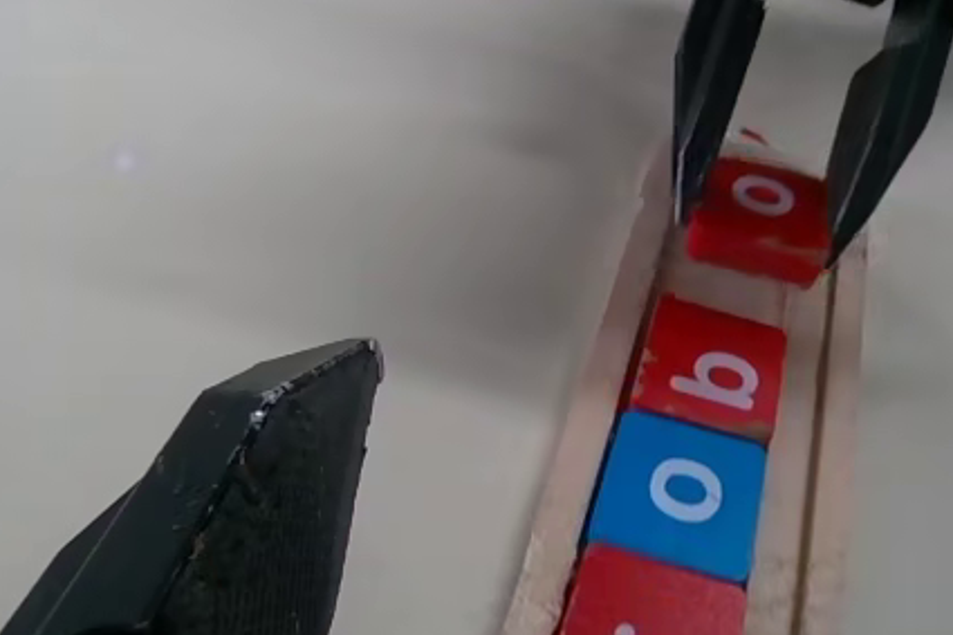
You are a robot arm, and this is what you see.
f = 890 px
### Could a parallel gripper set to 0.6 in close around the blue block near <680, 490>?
no

